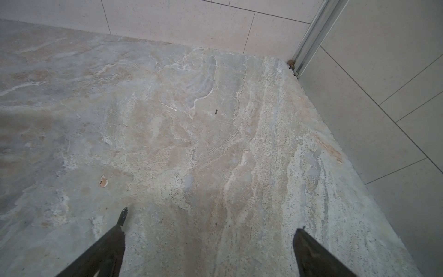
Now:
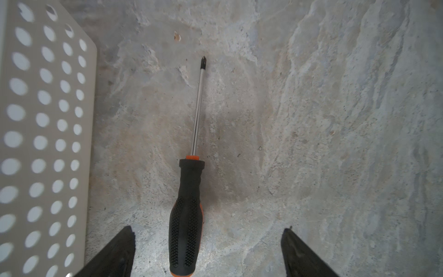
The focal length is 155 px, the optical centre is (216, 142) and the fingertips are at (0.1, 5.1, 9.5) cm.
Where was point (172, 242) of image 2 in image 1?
out of view
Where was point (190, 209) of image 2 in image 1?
out of view
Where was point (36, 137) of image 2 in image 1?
out of view
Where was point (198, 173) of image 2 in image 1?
out of view
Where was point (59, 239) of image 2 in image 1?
out of view
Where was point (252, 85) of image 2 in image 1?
[181, 240]
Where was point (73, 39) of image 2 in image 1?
out of view
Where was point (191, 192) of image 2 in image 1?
out of view
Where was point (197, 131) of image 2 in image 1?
out of view
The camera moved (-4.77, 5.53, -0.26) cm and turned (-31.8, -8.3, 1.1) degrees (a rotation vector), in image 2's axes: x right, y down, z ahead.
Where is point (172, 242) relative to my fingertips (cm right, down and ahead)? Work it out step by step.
Match in image 1: out of view, so can't triangulate
Depth by eye ≈ 13.2 cm
Right of the camera ≈ -3.8 cm
Down from the camera ≈ 7.9 cm
From the fingertips = (right, down, depth) - fingertips = (-3.8, 7.9, 13.2) - (0.1, 5.1, 9.5) = (-3.9, 2.8, 3.7) cm
Is that point where the fingertips would close? no
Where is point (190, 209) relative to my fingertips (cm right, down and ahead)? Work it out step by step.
Match in image 1: out of view, so can't triangulate
Depth by eye ≈ 13.6 cm
Right of the camera ≈ -2.3 cm
Down from the camera ≈ 5.5 cm
From the fingertips = (right, down, depth) - fingertips = (-2.3, 5.5, 13.6) - (0.1, 5.1, 9.5) = (-2.4, 0.4, 4.1) cm
Is that point where the fingertips would close? no
